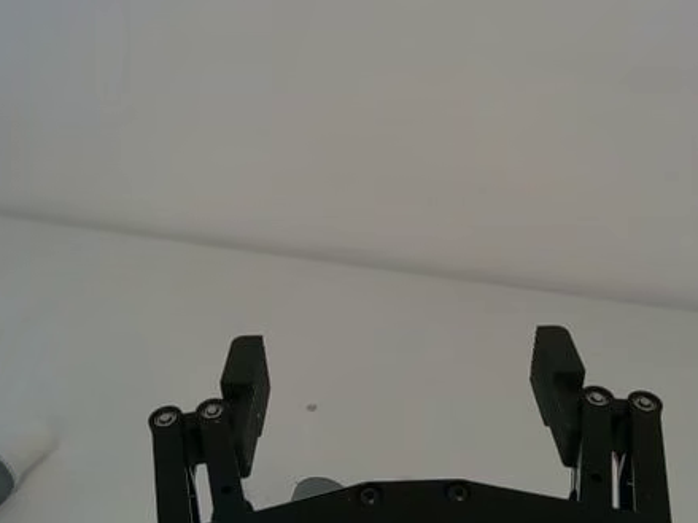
Prompt: Need the farther of the spot at (x=283, y=185) and the spot at (x=697, y=69) from the camera.
Response: the spot at (x=283, y=185)

Prompt: Do you think the spot at (x=682, y=366) or the spot at (x=72, y=145) is closer to the camera?
Response: the spot at (x=682, y=366)

Prompt: At what distance from the camera does the spot at (x=563, y=7) appear? (Unit: centimeters)
Response: around 35.4 cm

Prompt: What distance is there between the spot at (x=127, y=380) and the spot at (x=682, y=366)? (Unit: centimeters)
Response: around 34.8 cm

Prompt: The spot at (x=72, y=145) and the spot at (x=563, y=7): distance? (Unit: centimeters)
Response: around 36.6 cm

